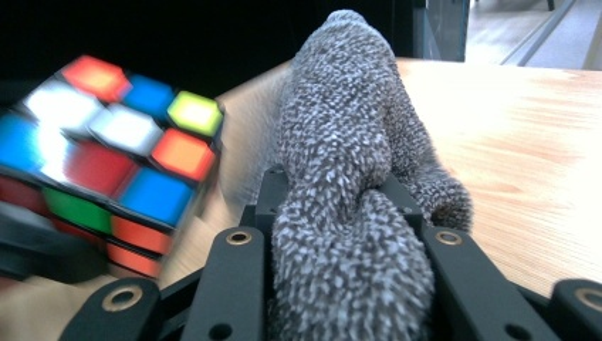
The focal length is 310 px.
**Question:** The bunched grey cloth at column 348, row 176 is how far from the camera? Use a full sentence.
**Answer:** The photo places the bunched grey cloth at column 348, row 176 at a depth of 7.9cm.

**Question:** The spot at column 547, row 169 is how far from the camera? Use a full sentence.
**Answer:** The photo places the spot at column 547, row 169 at a depth of 25.0cm.

**Question:** The spot at column 504, row 259 is how far from the camera? Use a full sentence.
**Answer:** The photo places the spot at column 504, row 259 at a depth of 19.9cm.

